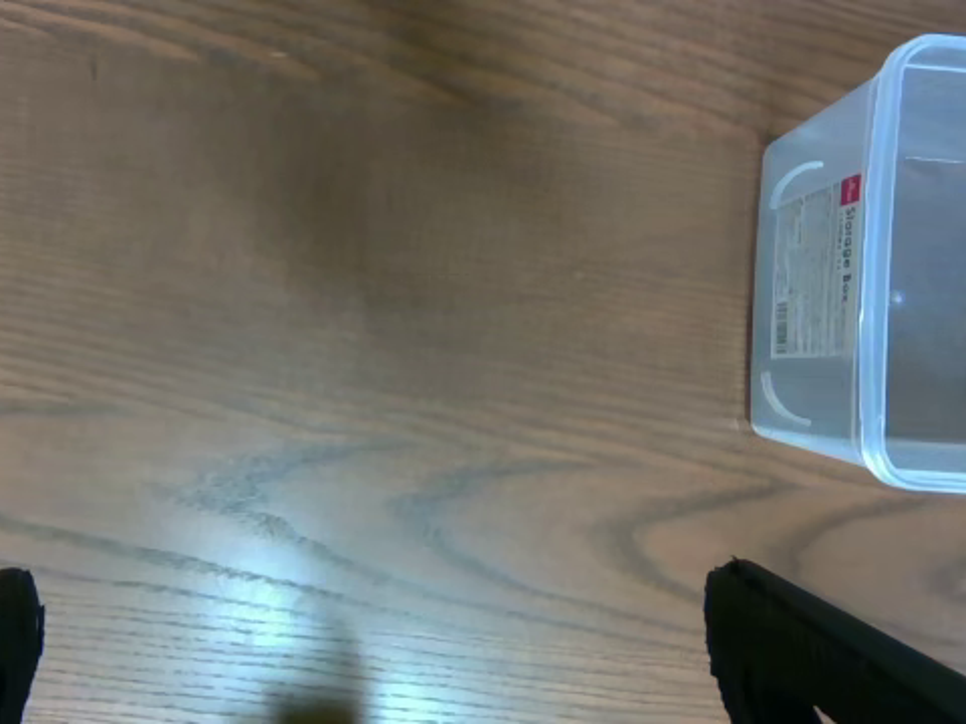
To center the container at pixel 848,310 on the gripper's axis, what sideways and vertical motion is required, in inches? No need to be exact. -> 7 in right; 1 in down.
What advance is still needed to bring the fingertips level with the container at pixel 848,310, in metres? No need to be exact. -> 0.18 m.
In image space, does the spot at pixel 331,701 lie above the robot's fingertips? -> No.
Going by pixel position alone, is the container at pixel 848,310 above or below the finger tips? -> Above.
